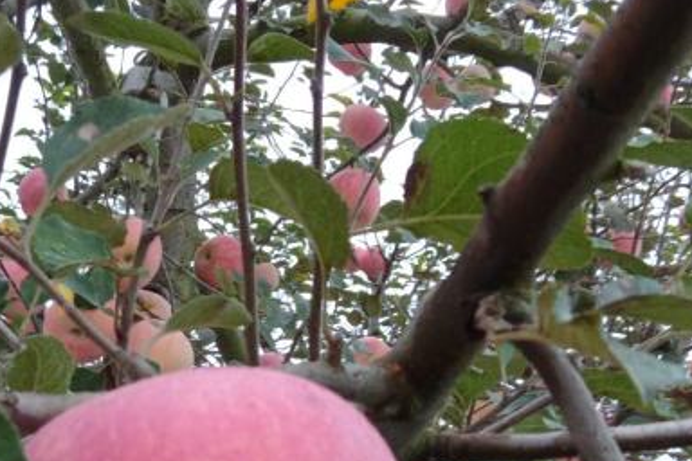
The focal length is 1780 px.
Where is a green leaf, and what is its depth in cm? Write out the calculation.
Location: (469, 182)
Opposite edges: (417, 150), (590, 256)
Size in the image = √((590 − 417)² + (256 − 150)²) = 203 px
Physical size ≈ 7.9 cm
Distance from the camera = focal length × physical size ÷ size in the image = 1780 × 7.9 ÷ 203 = 69.3 cm
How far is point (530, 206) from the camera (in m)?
0.56
